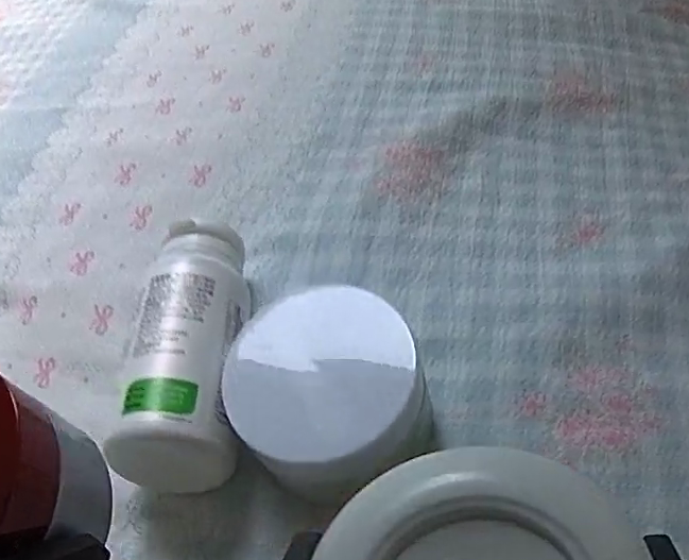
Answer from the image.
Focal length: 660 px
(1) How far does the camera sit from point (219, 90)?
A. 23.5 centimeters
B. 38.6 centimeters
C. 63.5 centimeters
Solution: B
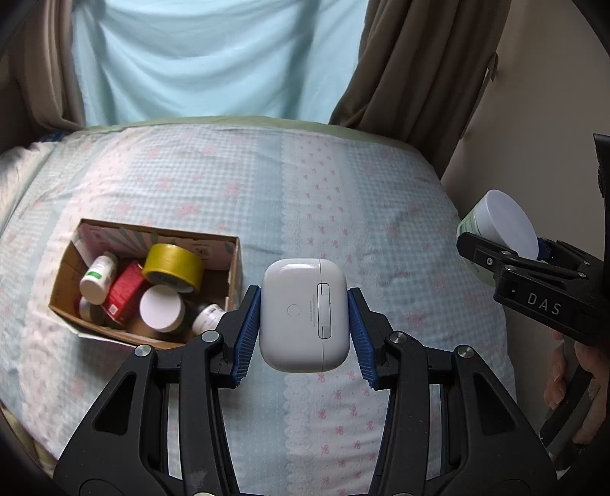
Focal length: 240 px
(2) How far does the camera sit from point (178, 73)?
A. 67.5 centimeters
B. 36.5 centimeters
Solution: A
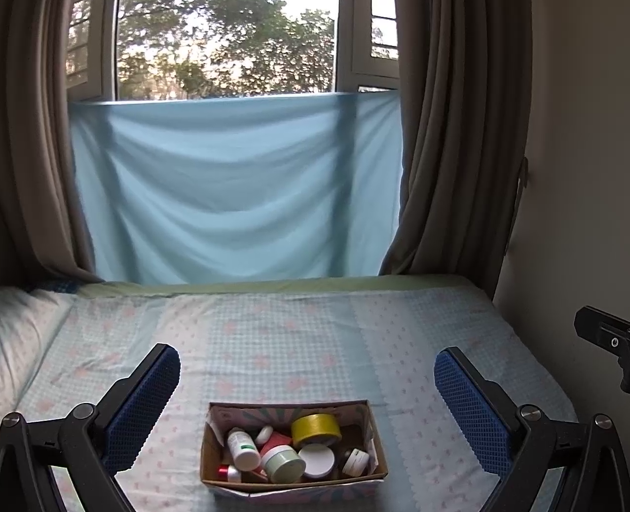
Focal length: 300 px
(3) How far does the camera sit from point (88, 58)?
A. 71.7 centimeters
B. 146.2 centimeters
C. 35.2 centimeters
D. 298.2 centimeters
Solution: A
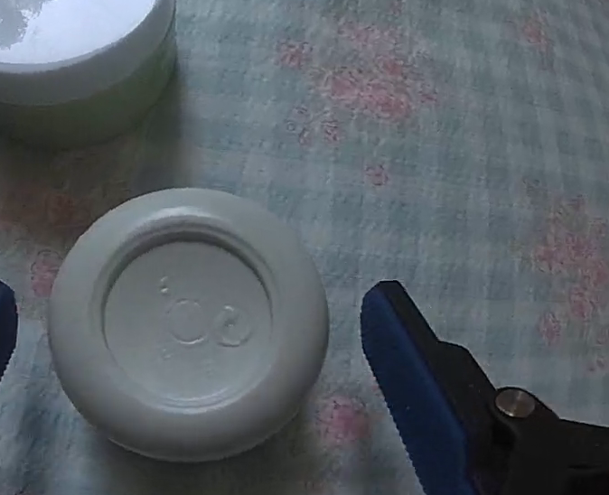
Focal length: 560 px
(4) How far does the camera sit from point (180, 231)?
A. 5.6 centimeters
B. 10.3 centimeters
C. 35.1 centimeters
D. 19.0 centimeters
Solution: B
